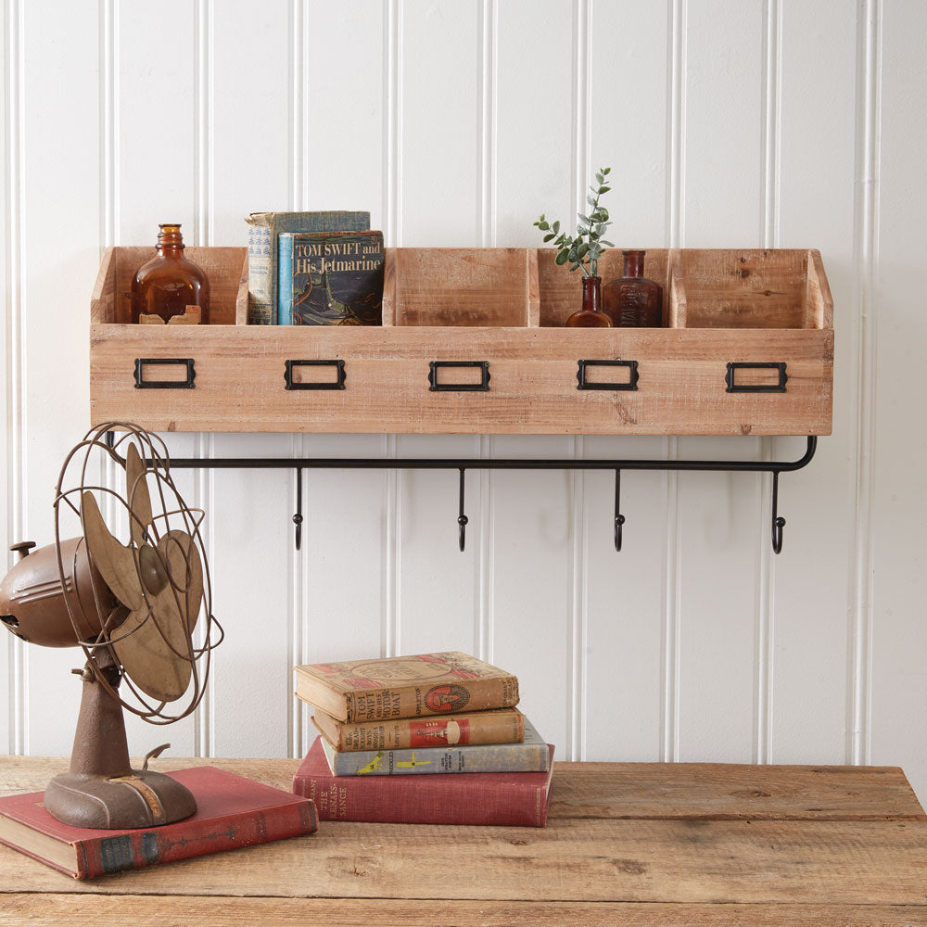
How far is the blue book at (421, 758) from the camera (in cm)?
283.8
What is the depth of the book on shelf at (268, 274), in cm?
296.6
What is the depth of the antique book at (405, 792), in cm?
281.6
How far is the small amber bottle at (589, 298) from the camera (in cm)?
300.1
